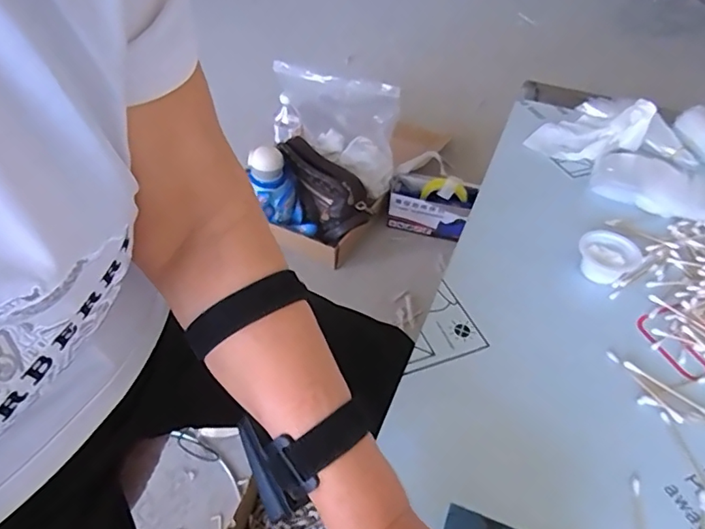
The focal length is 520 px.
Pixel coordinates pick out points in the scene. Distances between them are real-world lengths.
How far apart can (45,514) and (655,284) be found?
53.8 cm

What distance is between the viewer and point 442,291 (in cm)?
50.1

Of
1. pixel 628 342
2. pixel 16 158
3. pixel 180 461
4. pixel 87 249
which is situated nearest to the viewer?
pixel 16 158

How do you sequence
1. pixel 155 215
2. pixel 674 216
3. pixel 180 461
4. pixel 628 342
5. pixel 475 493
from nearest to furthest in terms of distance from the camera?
pixel 155 215 → pixel 475 493 → pixel 628 342 → pixel 674 216 → pixel 180 461

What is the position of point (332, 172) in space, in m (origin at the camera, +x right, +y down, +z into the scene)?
(-0.042, -0.191, 1.082)

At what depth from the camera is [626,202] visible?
1.926 ft

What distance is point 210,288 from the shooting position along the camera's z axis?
11.60 inches

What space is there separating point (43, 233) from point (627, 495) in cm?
40.2

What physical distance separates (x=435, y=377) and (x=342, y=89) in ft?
2.447

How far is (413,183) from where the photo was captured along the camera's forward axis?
1.191 m

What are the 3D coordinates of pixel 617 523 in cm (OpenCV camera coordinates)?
(18.1, 17.7, 36.3)

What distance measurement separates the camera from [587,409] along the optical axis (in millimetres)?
421

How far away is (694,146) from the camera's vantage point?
64.0 cm

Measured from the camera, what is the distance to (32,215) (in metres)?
0.183

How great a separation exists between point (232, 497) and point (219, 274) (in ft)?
2.053

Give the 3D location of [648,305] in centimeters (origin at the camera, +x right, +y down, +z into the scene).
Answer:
(27.4, 3.8, 49.5)

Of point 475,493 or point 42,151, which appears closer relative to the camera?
point 42,151

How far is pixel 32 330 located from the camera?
19.9 centimetres

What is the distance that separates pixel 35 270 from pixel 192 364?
264 mm

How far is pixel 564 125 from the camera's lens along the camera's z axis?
2.225ft

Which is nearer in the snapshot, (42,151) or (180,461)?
(42,151)

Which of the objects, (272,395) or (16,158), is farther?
(272,395)

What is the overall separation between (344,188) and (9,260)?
2.972 feet
